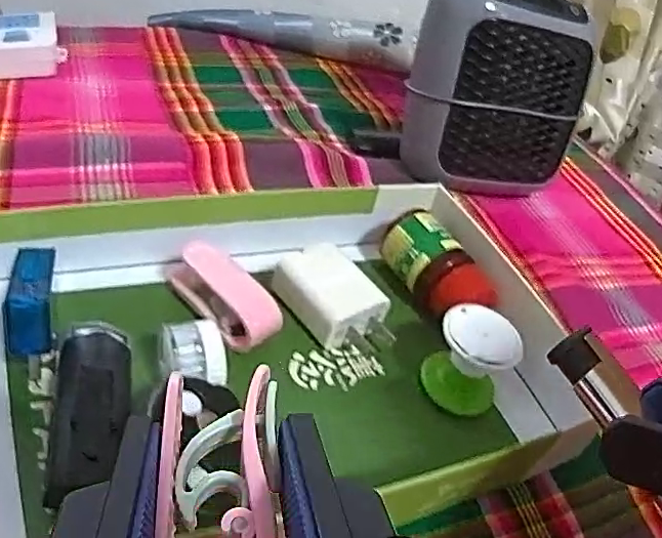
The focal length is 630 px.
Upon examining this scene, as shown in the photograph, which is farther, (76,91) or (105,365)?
(76,91)

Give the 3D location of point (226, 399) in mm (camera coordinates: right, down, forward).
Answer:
(-34, 44, 206)

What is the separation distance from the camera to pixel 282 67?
1.604 feet

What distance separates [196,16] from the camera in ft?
1.667

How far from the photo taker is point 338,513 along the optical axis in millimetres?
89

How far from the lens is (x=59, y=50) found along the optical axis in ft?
1.383

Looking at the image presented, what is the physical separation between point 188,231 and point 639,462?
0.644 feet

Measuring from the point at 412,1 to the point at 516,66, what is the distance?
1.476 ft

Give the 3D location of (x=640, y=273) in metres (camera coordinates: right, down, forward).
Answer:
(0.204, 0.002, 0.377)

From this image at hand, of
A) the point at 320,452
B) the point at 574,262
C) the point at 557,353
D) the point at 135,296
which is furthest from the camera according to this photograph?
the point at 574,262

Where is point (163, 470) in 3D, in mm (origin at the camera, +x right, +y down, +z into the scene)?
(-29, 36, 106)

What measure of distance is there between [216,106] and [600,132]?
0.469 meters

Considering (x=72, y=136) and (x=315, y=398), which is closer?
(x=315, y=398)

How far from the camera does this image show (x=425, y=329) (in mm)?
281

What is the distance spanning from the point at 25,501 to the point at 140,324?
0.089 meters

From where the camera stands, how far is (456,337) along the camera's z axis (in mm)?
233

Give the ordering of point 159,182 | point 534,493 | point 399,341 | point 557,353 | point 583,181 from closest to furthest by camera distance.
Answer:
point 557,353
point 534,493
point 399,341
point 159,182
point 583,181

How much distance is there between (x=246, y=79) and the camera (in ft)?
1.498

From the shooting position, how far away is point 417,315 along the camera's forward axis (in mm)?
287

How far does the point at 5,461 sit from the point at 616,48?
71.7 centimetres

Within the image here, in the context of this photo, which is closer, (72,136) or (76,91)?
(72,136)

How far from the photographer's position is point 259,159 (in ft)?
1.169

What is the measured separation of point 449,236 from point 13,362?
0.195 meters
